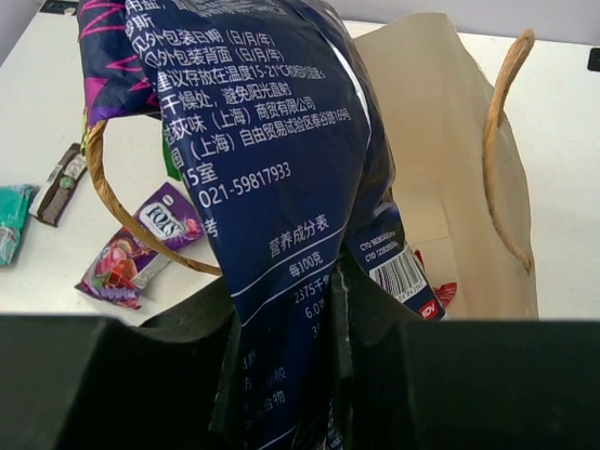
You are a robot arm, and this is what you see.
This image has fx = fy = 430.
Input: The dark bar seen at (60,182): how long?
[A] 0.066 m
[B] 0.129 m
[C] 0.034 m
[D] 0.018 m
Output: [B]
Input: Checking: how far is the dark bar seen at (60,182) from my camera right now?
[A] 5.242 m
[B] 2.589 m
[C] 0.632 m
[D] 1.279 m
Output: [C]
